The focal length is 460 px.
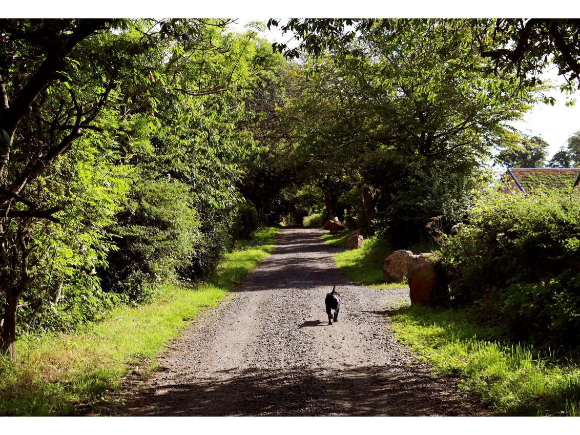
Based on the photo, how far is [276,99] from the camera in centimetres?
2039

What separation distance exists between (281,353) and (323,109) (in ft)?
42.1

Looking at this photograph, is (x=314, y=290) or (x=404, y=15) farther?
(x=314, y=290)

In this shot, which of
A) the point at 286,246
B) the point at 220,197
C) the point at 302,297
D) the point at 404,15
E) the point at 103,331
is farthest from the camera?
the point at 286,246

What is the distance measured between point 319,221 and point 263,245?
2744 cm

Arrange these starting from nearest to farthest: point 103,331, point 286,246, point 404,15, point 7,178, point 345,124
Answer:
1. point 404,15
2. point 7,178
3. point 103,331
4. point 345,124
5. point 286,246

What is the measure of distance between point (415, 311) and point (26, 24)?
8058 mm

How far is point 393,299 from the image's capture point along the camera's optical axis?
37.3 feet

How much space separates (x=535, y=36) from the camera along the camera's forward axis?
599 cm

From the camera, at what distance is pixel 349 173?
22.4m

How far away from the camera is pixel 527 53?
654 centimetres

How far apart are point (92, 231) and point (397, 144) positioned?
13396 mm

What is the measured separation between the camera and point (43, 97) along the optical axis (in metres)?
5.91

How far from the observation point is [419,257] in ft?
33.2

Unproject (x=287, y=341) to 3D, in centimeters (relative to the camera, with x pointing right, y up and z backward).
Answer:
(-5, -206, -772)

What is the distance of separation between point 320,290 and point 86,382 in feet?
27.4

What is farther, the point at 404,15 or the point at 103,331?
the point at 103,331

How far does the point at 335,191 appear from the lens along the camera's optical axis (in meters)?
41.7

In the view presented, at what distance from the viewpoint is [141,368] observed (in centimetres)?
636

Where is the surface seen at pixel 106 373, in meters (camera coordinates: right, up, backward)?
(-2.32, -1.98, -5.89)

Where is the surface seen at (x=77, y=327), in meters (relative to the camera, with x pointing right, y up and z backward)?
(-3.53, -1.82, -7.73)

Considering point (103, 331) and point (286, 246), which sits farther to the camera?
point (286, 246)

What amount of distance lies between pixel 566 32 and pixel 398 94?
11596mm
